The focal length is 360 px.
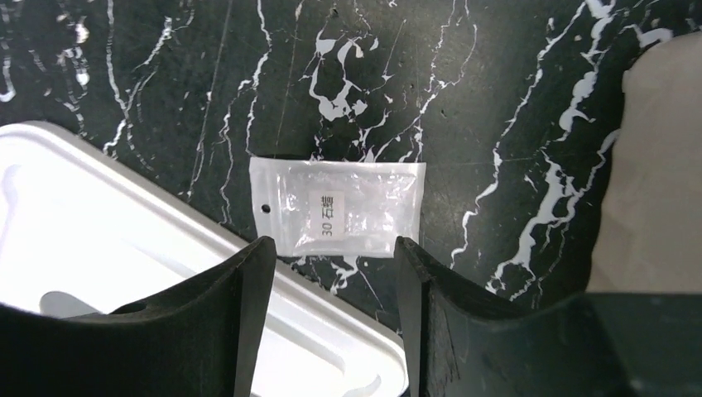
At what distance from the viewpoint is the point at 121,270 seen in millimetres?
216

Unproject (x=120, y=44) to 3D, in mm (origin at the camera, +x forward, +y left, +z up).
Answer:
(181, 118, 81)

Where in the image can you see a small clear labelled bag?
(338, 208)

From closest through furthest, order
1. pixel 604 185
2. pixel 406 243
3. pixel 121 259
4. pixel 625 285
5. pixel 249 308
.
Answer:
pixel 249 308 < pixel 406 243 < pixel 625 285 < pixel 604 185 < pixel 121 259

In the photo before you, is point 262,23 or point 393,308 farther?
point 393,308

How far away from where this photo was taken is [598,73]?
17.0 cm

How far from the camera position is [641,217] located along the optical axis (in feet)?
0.492

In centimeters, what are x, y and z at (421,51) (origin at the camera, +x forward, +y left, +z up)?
(17.3, -3.4, 7.3)

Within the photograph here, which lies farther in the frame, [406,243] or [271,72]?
[271,72]

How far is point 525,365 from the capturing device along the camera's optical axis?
1.80 inches

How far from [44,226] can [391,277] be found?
0.685 feet

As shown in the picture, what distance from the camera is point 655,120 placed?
144 millimetres

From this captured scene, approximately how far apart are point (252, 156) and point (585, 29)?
6.89 inches

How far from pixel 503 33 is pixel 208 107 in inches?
6.00

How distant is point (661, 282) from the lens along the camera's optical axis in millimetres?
134

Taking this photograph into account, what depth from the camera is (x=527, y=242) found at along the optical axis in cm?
20.6

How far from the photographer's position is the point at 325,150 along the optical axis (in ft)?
0.638

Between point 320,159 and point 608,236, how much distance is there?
0.153 meters
